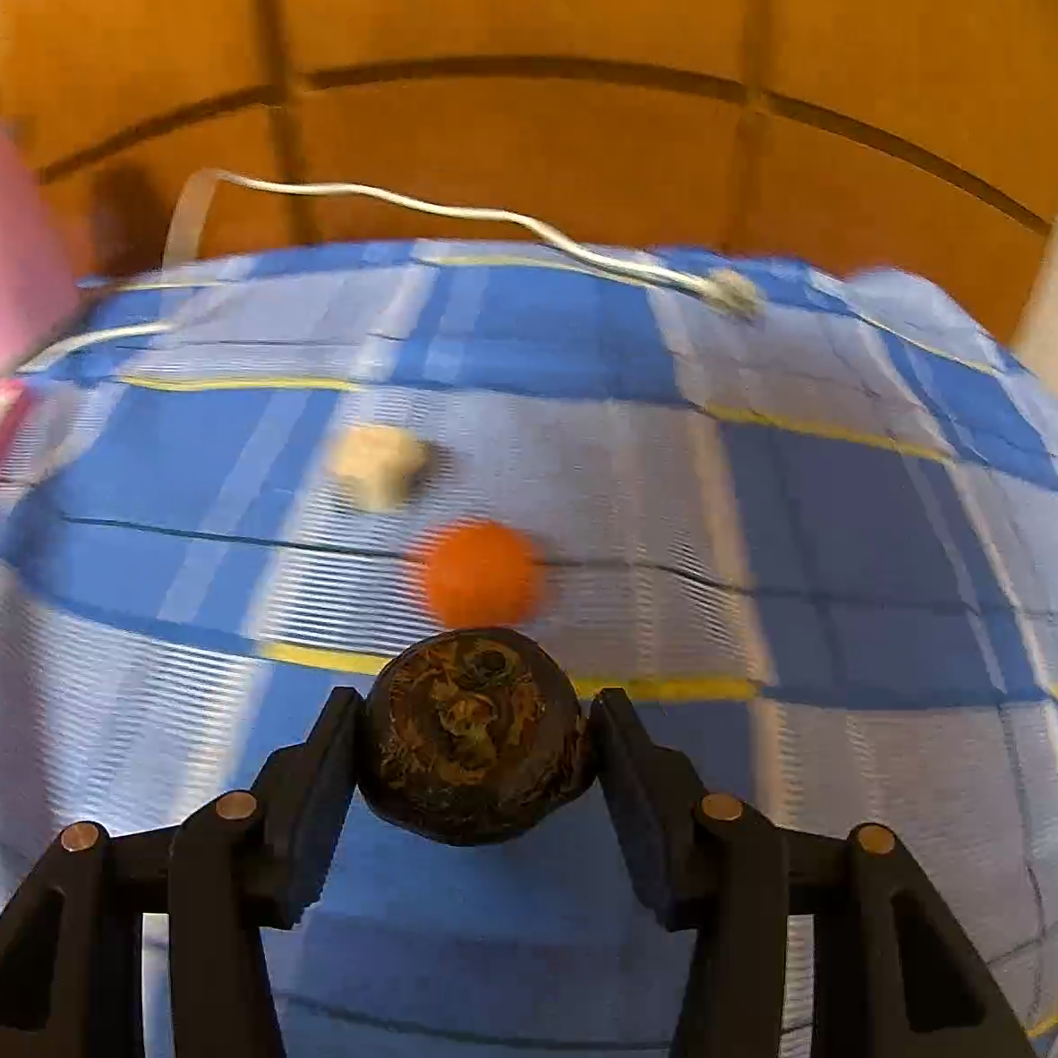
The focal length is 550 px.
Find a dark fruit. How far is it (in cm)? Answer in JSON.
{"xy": [478, 738], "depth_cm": 9.7}
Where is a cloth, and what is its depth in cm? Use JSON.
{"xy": [803, 501], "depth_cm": 21.8}
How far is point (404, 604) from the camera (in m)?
0.192
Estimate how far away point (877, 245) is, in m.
0.340
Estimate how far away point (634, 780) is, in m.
0.084
